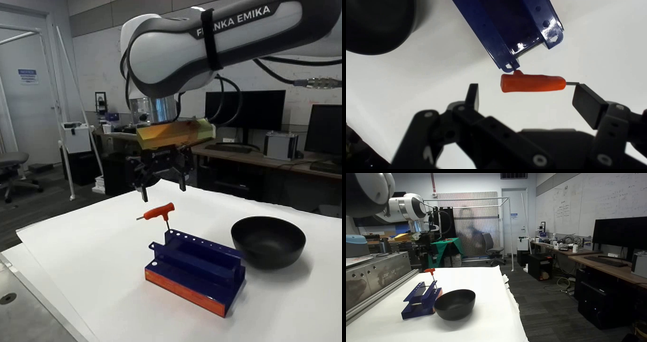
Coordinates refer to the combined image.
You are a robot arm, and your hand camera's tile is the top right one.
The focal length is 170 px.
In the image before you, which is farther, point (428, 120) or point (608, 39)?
point (608, 39)

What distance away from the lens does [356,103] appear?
0.402 metres

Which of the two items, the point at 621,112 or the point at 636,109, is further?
the point at 636,109

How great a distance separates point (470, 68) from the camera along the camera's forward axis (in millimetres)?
346

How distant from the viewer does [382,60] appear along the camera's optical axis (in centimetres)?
35.8

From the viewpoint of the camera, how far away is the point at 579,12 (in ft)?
0.960

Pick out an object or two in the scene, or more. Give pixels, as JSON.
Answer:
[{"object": "handle", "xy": [533, 83]}]

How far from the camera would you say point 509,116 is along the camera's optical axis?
14.84 inches

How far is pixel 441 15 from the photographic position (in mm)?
316

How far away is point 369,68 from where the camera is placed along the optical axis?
36.7 cm

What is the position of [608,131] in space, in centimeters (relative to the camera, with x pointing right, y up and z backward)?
(5.4, -2.3, -8.4)

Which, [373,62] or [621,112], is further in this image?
[373,62]

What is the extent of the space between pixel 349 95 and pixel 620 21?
22.51 inches

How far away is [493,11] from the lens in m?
0.287

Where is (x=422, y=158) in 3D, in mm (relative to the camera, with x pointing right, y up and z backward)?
(-32, -32, -74)

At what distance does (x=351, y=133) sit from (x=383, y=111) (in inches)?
5.37

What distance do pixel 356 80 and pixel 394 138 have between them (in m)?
0.159

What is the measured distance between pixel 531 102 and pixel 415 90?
0.249 m
